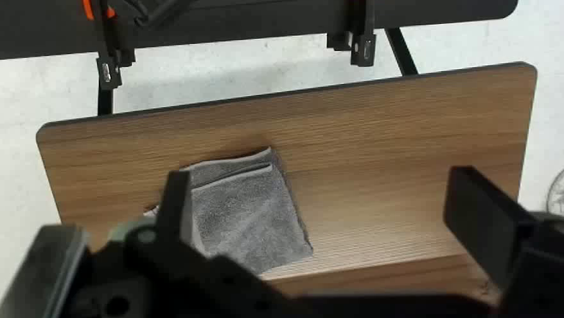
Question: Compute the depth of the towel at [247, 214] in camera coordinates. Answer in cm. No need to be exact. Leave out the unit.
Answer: 64

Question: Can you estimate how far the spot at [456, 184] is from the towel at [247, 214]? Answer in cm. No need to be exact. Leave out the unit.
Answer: 49

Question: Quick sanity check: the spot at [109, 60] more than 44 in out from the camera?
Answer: no

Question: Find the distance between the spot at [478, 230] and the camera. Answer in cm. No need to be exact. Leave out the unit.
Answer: 15

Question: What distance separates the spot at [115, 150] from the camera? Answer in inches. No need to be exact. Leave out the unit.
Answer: 23

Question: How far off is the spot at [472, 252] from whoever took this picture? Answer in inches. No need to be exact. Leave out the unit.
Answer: 6

